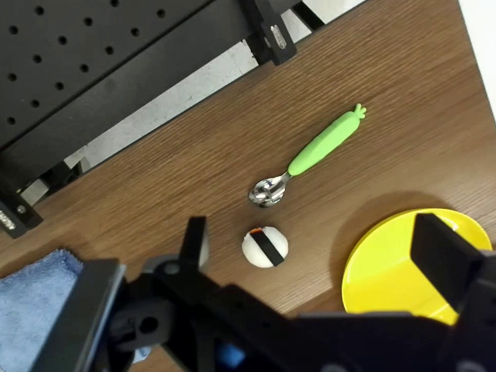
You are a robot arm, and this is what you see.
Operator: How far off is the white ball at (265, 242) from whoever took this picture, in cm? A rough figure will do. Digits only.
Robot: 41
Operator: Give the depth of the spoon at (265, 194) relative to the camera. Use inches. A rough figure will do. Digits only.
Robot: 16
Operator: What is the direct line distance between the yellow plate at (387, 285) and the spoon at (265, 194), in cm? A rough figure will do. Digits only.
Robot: 20
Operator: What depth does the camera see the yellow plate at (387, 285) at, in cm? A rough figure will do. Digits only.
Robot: 46
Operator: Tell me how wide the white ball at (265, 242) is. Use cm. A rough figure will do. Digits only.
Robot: 5
